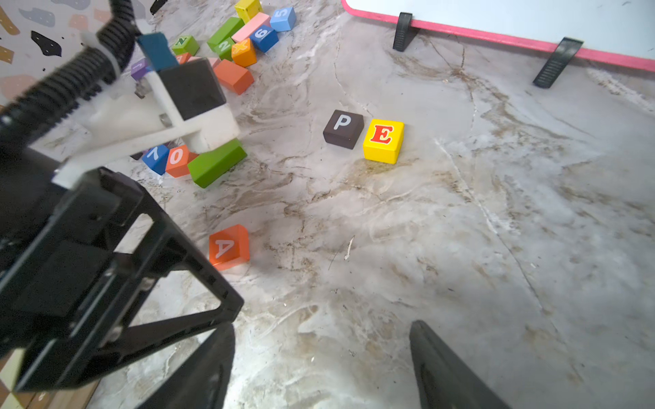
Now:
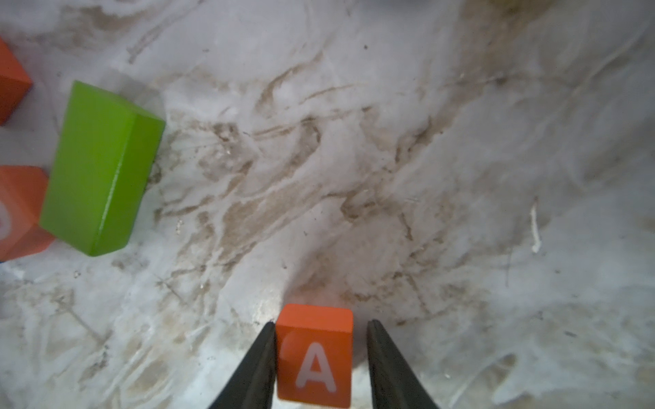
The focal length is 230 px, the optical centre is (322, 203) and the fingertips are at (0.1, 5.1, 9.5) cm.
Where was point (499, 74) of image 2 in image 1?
[359, 185]
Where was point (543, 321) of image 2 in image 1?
[336, 294]
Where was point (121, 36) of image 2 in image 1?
[252, 126]
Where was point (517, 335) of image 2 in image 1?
[322, 297]
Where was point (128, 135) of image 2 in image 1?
[233, 151]
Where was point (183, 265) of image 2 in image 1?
[216, 204]
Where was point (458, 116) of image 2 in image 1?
[339, 193]
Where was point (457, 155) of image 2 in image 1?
[333, 207]
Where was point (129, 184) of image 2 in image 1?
[219, 167]
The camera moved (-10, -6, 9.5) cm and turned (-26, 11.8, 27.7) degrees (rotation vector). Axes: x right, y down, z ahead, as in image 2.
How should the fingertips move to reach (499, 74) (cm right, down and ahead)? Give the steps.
In image 1: (359, 185)
Lens distortion: small
With the camera's turn undone = (359, 185) rotated by (26, -11.8, -27.7) degrees = (272, 66)
Shift in x = 272 − 499 = -227 px
Pixels from centre = 272 − 322 = -50 px
Depth = (focal length × move right − pixels from centre × move ahead) / shift = (230 × (-10) − (-50) × 9.5) / (-227) = (-2300 − (-475)) / (-227) = -1825 / (-227) = 8.0 cm
Right of the camera ≈ 6.2 cm
Down from the camera ≈ -4.2 cm
From the fingertips = (right, down, depth) − fingertips = (6.2, -4.2, 8.0) − (0.1, 5.1, 9.5) = (6.1, -9.3, -1.5) cm
Between the fingers? no
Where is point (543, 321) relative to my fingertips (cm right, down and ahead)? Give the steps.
In image 1: (336, 294)
Lens distortion: small
With the camera's turn undone = (336, 294) rotated by (26, -11.8, -27.7) degrees = (304, 184)
Shift in x = 304 − 543 = -239 px
Pixels from centre = 304 − 322 = -18 px
Depth = (focal length × move right − pixels from centre × move ahead) / shift = (230 × (-10) − (-18) × 9.5) / (-239) = (-2300 − (-171)) / (-239) = -2129 / (-239) = 8.9 cm
Right of the camera ≈ 8.6 cm
Down from the camera ≈ 4.3 cm
From the fingertips = (right, down, depth) − fingertips = (8.6, 4.3, 8.9) − (0.1, 5.1, 9.5) = (8.5, -0.8, -0.6) cm
Between the fingers? no
